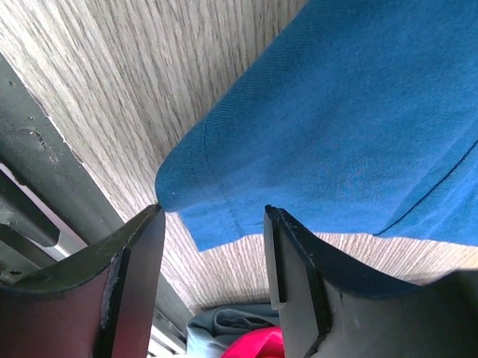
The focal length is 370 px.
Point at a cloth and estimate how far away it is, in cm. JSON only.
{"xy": [215, 328], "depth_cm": 30.6}
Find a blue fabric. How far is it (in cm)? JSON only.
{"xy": [373, 122], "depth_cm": 12.0}
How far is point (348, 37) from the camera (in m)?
0.093
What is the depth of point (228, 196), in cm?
15.7
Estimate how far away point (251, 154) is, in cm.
12.8
